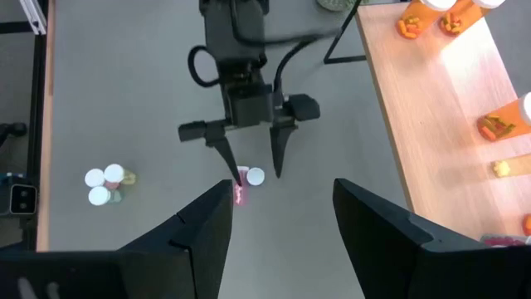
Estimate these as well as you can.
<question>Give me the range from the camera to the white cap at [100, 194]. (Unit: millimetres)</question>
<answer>382 millimetres</answer>
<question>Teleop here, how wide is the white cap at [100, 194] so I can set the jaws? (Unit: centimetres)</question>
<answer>2.7 centimetres</answer>
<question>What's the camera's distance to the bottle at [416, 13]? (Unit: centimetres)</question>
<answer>35.1 centimetres</answer>
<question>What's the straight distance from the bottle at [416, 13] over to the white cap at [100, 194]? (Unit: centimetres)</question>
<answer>49.6 centimetres</answer>
